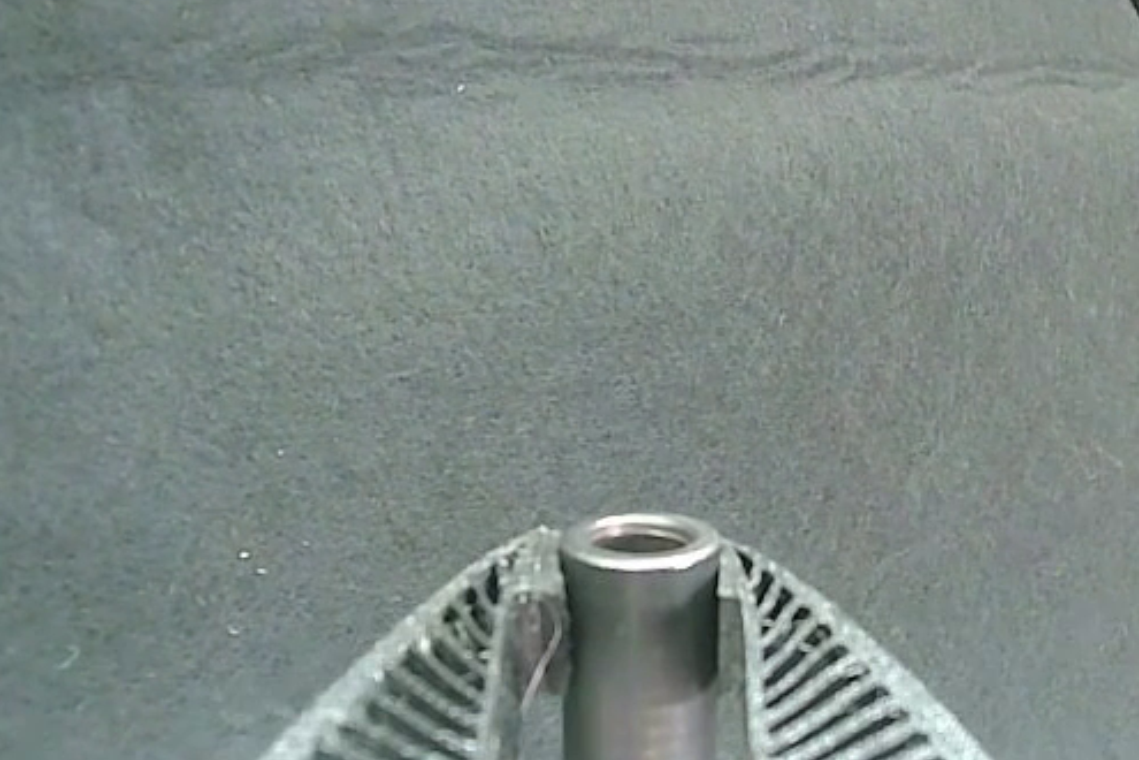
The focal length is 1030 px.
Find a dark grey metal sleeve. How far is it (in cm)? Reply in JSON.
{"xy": [638, 673], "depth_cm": 12.5}
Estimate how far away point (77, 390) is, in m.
0.18
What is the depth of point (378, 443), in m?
0.20
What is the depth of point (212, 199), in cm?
20.4
